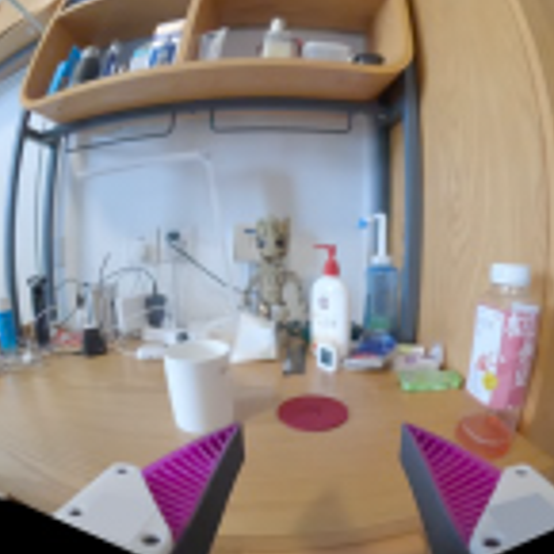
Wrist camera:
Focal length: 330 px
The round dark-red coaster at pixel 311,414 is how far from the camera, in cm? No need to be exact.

roughly 38 cm

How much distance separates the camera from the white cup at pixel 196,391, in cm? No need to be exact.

roughly 33 cm

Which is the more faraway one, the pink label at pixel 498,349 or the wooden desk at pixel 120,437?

the wooden desk

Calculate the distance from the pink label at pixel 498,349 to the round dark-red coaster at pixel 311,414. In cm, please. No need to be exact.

roughly 23 cm

